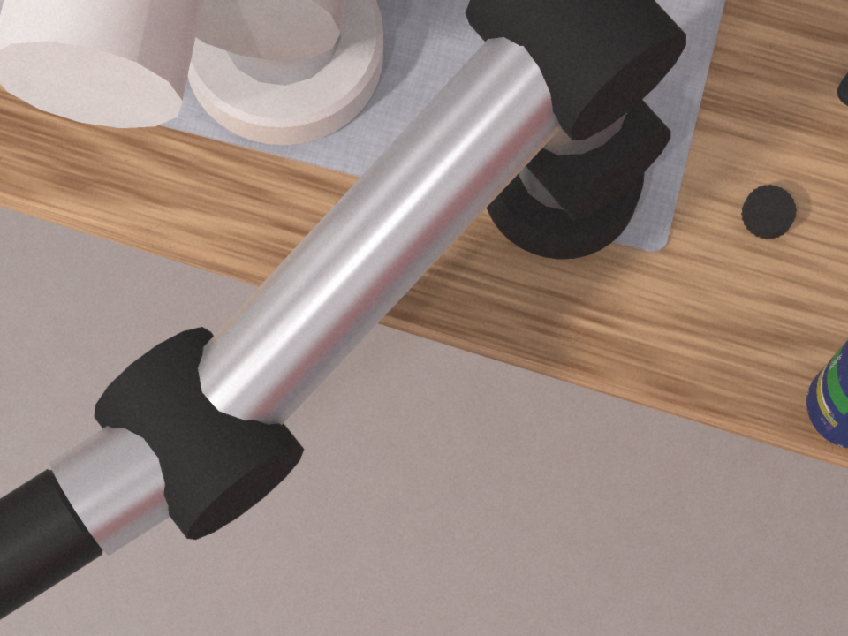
* **depth of the cap at (768, 212):** 106.1 cm
* **viewer distance to pixel (812, 466):** 184.8 cm
* **measured depth of pixel (801, 295):** 105.7 cm
* **nearer of pixel (115, 538) and pixel (448, 37):** Pixel (115, 538)
